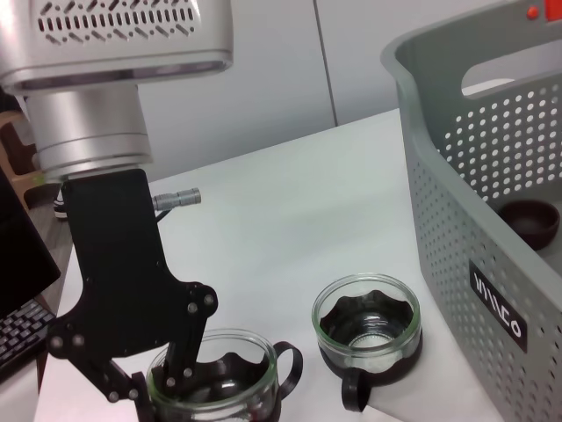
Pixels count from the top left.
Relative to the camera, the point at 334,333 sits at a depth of 40.2 cm.
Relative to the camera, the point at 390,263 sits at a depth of 46.7 cm.
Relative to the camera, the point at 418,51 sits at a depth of 37.2 cm.
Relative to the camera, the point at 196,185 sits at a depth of 65.9 cm.
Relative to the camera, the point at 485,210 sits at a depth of 25.9 cm.
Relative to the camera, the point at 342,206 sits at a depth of 55.4 cm.
